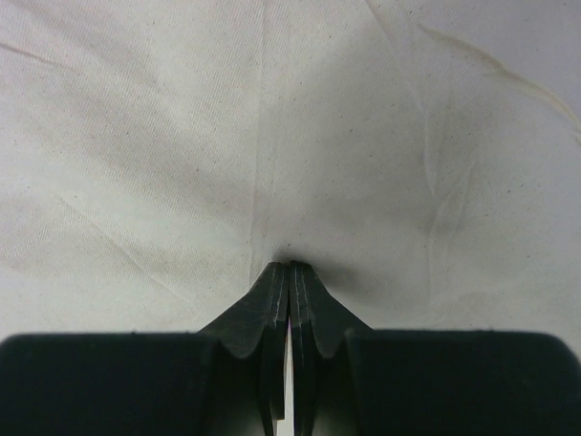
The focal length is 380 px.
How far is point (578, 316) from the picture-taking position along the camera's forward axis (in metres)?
0.146

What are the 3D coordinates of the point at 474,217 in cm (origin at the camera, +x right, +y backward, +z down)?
(6.7, -13.5, 0.0)

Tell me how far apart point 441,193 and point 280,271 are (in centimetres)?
6.3

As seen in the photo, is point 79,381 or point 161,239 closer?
point 79,381

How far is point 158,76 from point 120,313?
0.314ft

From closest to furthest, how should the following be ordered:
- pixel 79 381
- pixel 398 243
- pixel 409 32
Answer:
pixel 79 381 → pixel 409 32 → pixel 398 243

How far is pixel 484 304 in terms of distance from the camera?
0.145 meters

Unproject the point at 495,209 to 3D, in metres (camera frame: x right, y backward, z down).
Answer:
(0.074, -0.135, -0.003)

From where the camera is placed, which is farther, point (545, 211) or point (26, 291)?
point (26, 291)

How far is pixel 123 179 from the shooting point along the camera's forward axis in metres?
0.136

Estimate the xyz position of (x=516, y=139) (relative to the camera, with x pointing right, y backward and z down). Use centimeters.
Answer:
(7.7, -12.7, -2.7)

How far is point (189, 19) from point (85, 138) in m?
0.055

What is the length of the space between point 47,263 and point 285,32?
0.127 meters

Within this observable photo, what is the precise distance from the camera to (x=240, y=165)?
0.437ft

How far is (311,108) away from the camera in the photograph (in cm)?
12.6

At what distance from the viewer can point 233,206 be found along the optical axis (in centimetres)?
13.8

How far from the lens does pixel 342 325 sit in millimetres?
81

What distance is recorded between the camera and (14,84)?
0.126 meters

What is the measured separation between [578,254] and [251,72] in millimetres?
135

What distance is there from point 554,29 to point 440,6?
3.7 cm

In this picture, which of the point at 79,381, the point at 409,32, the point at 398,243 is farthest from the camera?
the point at 398,243

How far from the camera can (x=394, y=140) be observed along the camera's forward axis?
0.422 feet

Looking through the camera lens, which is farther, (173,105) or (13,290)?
(13,290)
